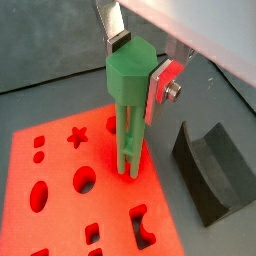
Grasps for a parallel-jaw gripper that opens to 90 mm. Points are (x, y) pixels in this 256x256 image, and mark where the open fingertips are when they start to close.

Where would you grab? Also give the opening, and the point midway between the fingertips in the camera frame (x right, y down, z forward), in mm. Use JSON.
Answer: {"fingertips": [[175, 173], [212, 181]], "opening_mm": 63, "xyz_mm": [121, 64, 273]}

